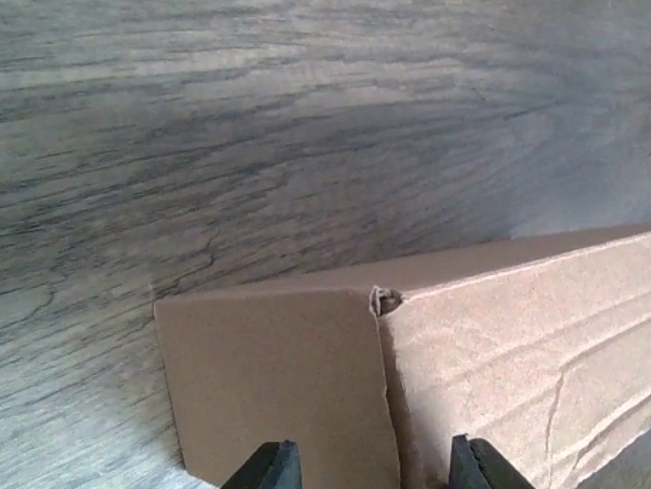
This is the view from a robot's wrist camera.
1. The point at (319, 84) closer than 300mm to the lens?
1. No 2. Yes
2
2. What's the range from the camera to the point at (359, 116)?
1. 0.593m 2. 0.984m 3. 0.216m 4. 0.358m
3
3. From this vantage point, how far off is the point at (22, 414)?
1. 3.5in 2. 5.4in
2
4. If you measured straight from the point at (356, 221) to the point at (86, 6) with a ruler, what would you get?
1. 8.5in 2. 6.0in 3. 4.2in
3
